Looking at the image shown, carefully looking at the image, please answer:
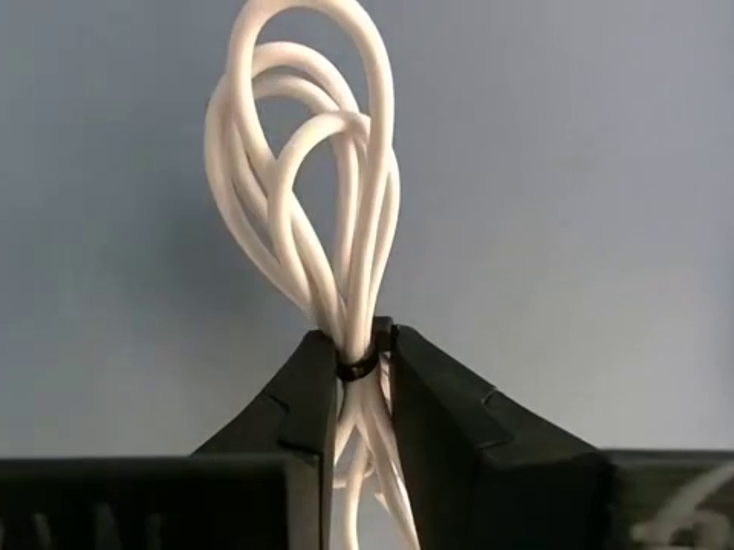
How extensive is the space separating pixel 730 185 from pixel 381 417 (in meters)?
0.135

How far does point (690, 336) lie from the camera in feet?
0.590

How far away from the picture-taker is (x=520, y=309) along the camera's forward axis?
14.7 cm

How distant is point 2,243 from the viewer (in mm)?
93

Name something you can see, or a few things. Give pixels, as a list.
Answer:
- white USB-C cable (305,184)

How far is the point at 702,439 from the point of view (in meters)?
0.203

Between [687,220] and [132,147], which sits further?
[687,220]

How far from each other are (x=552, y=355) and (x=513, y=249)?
0.040m

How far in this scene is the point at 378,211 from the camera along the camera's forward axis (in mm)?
92

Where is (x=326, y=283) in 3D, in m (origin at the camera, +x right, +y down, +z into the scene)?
(-0.008, 0.002, 0.095)

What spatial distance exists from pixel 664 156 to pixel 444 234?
0.071 metres

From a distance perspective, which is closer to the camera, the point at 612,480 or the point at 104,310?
the point at 612,480

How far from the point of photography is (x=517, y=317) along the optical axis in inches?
5.82

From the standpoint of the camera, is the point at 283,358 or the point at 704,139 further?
the point at 704,139

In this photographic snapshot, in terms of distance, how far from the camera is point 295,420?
0.214 ft

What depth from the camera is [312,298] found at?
95mm

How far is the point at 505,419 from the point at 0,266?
99mm

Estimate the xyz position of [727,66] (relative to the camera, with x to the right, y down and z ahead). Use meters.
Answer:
(0.099, -0.058, 0.145)
